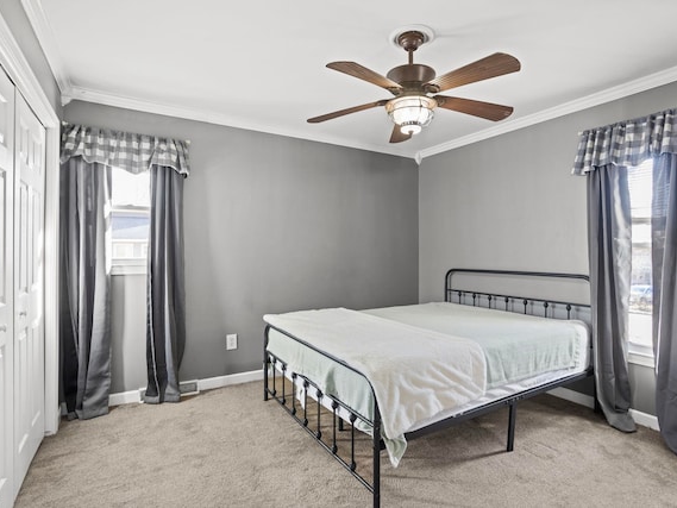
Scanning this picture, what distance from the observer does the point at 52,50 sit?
2.55 metres

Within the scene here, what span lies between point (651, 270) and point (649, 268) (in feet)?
0.28

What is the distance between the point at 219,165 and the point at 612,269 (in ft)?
11.0

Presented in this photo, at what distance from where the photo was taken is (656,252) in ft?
9.07

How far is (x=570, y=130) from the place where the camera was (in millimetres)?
3422

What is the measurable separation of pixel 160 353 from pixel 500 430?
2694mm

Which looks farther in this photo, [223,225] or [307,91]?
[223,225]

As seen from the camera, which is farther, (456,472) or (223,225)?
(223,225)

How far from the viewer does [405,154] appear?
4899 millimetres

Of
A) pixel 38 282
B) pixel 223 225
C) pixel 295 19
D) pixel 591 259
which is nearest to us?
pixel 295 19

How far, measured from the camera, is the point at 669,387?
2.64 meters

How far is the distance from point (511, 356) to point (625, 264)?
125 cm

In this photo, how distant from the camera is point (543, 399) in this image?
11.5 ft

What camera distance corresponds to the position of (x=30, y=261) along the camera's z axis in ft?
8.00

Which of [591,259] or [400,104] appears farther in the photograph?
[591,259]

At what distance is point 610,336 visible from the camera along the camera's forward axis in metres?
3.01

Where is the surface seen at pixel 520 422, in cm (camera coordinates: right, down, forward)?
(134, 124, 300)

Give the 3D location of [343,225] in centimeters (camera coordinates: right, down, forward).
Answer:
(5, -31, 450)

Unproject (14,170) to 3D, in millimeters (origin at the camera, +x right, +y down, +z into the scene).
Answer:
(-1568, -404, 2027)

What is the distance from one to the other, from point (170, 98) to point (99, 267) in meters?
1.44

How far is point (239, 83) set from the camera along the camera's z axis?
10.0 feet

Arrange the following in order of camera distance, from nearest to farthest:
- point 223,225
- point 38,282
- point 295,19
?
point 295,19 → point 38,282 → point 223,225

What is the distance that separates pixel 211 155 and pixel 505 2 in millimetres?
2633
